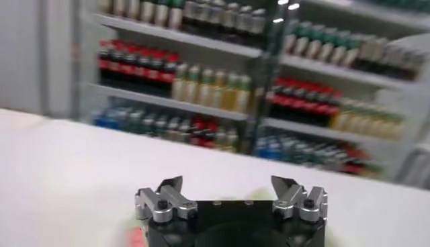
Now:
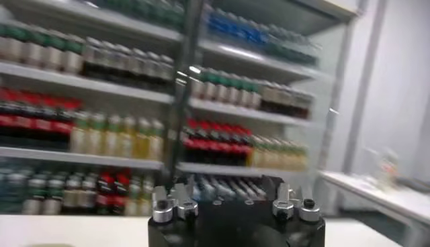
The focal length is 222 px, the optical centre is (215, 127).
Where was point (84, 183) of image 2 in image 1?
[181, 126]
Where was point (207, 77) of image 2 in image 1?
[298, 31]
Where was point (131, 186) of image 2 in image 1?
[217, 132]
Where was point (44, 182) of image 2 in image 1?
[151, 121]
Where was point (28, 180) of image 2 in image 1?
[141, 119]
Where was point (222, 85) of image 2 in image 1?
[314, 41]
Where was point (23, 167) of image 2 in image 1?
[138, 108]
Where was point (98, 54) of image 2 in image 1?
[196, 8]
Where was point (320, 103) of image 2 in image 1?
out of view
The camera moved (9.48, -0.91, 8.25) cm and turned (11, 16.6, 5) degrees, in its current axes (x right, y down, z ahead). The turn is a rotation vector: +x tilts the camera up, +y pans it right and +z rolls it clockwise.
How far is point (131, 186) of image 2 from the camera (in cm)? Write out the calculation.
In image 1: (217, 132)
Lens distortion: small
Without the rotation = (217, 132) rotated by (-11, -16.6, -5) degrees = (153, 179)
Shift in x = 153 - 131 = 22 px
Pixels from centre = 153 - 215 = -62 px
Depth = (focal length × move right - pixels from centre × move ahead) / shift = (222 × 9.48 - (-62) × 8.25) / 22 = (2104.56 - (-511.5)) / 22 = 2616.06 / 22 = 118.9 cm
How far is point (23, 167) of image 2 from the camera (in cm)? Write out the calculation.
In image 1: (138, 108)
Lens distortion: small
Without the rotation = (138, 108) rotated by (-11, -16.6, -5) degrees = (55, 163)
Shift in x = 55 - 23 = 32 px
Pixels from centre = 55 - 215 = -160 px
Depth = (focal length × move right - pixels from centre × move ahead) / shift = (222 × 9.48 - (-160) × 8.25) / 32 = (2104.56 - (-1320)) / 32 = 3424.56 / 32 = 107.0 cm
